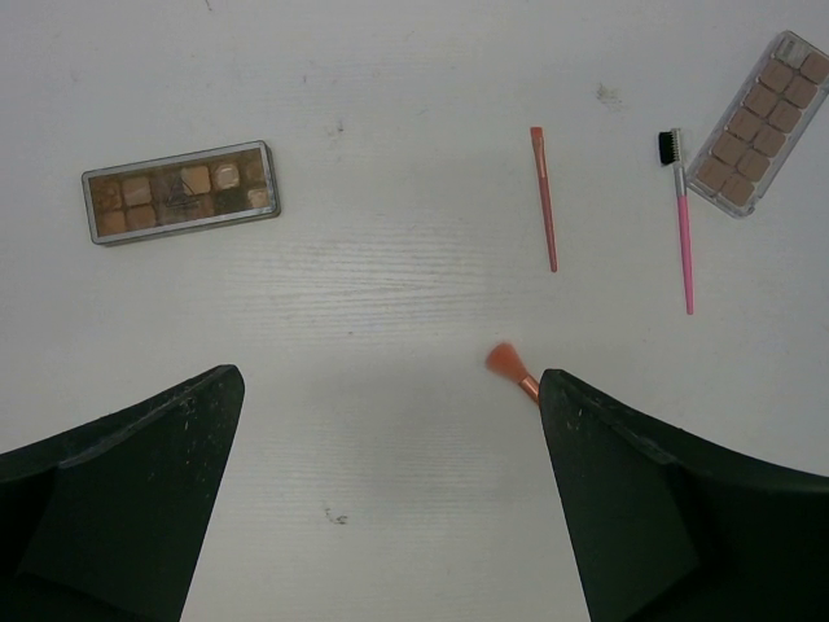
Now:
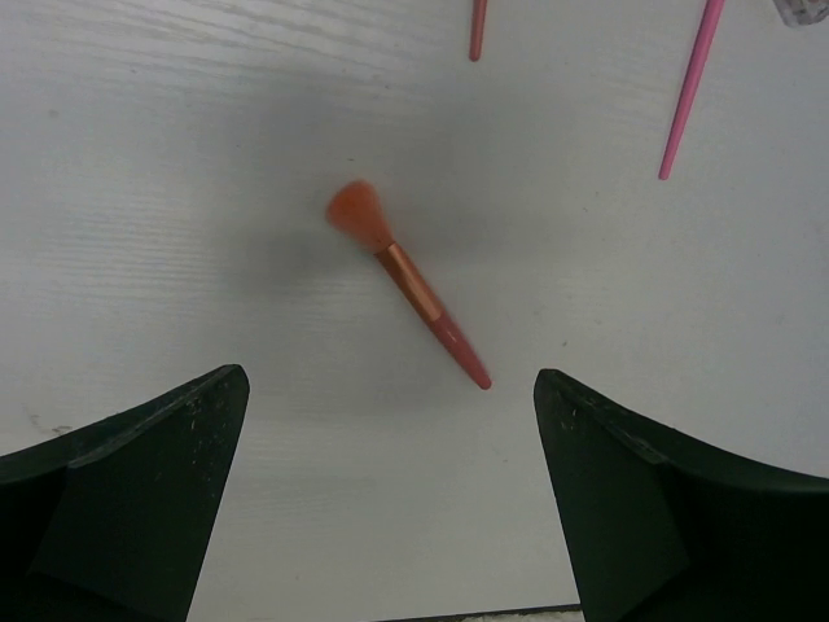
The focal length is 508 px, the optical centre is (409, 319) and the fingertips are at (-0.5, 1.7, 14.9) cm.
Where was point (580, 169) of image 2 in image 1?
[634, 316]
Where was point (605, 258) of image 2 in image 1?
[669, 369]
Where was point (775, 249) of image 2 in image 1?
[799, 346]
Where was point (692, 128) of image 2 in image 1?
[698, 282]
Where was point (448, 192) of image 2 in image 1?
[556, 341]
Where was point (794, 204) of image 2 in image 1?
[798, 314]
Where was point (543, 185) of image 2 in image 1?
[613, 329]
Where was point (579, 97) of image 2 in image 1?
[621, 278]
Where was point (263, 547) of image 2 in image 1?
out of view
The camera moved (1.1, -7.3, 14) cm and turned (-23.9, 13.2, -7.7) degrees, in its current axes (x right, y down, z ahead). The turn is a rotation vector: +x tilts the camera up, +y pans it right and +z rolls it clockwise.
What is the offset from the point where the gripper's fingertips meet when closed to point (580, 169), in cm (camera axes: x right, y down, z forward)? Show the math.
Match in image 1: (634, 316)
Lens distortion: small
Corrected for the turn = (634, 316) rotated by (23.9, -13.2, 7.7) degrees = (529, 123)
Parallax in x = 529 - 580 = -51 px
Pixels from centre = 529 - 409 = 120 px
Depth = (focal length * move right - pixels from centre * move ahead) / parallax = (508 * 1.1 - 120 * 14) / (-51) = (558.8 - 1680) / (-51) = -1121.2 / (-51) = 22.0 cm
Right of the camera = (x - centre x) * depth / focal length = (580 - 409) * 22.0 / 508 = 7.4 cm
Down from the camera = (y - centre y) * depth / focal length = (169 - 319) * 22.0 / 508 = -6.5 cm
From the fingertips = (right, down, depth) - fingertips = (7.4, -6.5, 22.0) - (-0.5, 1.7, 14.9) = (7.9, -8.2, 7.1) cm
Would closing now pinch that exact spot? no
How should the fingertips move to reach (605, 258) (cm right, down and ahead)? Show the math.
Match in image 1: (669, 369)
Lens distortion: small
Corrected for the turn = (669, 369) rotated by (23.9, -13.2, 7.7) degrees = (545, 182)
Parallax in y = 182 - 258 = -76 px
Pixels from centre = 182 - 319 = -137 px
Depth = (focal length * move down - pixels from centre * move ahead) / parallax = (508 * (-7.3) - (-137) * 14) / (-76) = (-3708.4 - (-1918)) / (-76) = -1790.4 / (-76) = 23.6 cm
Right of the camera = (x - centre x) * depth / focal length = (605 - 409) * 23.6 / 508 = 9.1 cm
Down from the camera = (y - centre y) * depth / focal length = (258 - 319) * 23.6 / 508 = -2.8 cm
From the fingertips = (right, down, depth) - fingertips = (9.1, -2.8, 23.6) - (-0.5, 1.7, 14.9) = (9.6, -4.5, 8.7) cm
Would closing now pinch that exact spot? no
